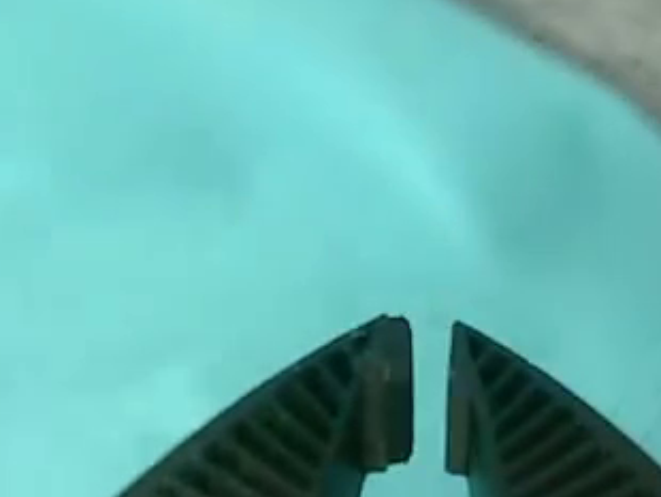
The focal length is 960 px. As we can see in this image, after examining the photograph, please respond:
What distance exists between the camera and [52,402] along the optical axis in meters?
0.170

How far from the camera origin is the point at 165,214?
6.16 inches

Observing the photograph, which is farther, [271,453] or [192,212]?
[192,212]

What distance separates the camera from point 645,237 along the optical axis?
0.149 m

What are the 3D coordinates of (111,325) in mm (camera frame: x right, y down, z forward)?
(-35, 12, 164)

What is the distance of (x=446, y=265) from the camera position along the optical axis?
0.492ft

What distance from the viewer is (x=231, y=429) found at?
4.33 inches

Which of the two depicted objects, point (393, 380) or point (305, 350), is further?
point (305, 350)

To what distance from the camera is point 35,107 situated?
151 millimetres

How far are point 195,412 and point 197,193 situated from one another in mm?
39

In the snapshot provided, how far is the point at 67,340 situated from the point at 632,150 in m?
0.096

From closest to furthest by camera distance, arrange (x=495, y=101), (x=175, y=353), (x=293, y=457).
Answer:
(x=293, y=457) < (x=495, y=101) < (x=175, y=353)

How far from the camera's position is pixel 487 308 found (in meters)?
0.151

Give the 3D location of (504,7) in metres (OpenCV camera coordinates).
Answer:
(0.026, -0.036, 0.140)

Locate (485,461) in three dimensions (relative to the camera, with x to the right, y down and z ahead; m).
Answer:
(0.017, 0.024, 0.107)

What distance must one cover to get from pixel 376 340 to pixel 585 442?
0.107ft

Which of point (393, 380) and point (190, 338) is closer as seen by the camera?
point (393, 380)

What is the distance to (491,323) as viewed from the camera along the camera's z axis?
5.99 inches

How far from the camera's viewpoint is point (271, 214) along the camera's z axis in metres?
0.155

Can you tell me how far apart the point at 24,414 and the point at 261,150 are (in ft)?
0.199

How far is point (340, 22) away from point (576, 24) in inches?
1.40

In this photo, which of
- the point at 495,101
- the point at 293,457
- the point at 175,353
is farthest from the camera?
the point at 175,353
